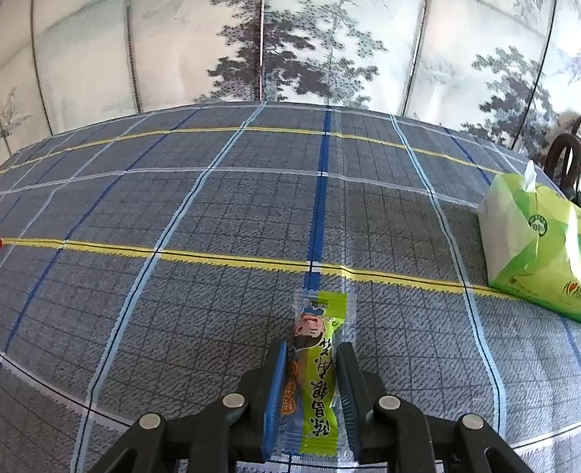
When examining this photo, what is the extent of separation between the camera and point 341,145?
30.0cm

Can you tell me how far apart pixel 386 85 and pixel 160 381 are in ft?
3.25

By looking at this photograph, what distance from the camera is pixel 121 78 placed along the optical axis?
0.79 metres

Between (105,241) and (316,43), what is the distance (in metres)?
0.83

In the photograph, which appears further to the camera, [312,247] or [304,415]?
[312,247]

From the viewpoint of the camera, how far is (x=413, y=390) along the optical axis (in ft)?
0.35

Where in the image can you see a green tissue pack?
(550,252)

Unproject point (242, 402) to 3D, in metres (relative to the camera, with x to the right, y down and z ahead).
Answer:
(-0.015, 0.047, 0.069)

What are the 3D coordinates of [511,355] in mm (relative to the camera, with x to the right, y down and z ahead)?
(132, 67, 115)

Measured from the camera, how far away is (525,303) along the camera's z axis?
14.3 cm

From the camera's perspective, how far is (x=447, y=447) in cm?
5.1

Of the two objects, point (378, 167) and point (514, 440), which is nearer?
point (514, 440)

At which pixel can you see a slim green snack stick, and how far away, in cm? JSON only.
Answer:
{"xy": [318, 369], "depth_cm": 10.1}

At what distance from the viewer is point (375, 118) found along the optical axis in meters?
0.40

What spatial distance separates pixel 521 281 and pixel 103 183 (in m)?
0.38

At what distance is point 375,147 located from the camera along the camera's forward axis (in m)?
0.30

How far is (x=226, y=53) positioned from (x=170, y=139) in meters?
0.63

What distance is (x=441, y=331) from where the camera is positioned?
0.429ft

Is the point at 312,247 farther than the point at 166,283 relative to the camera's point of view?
Yes
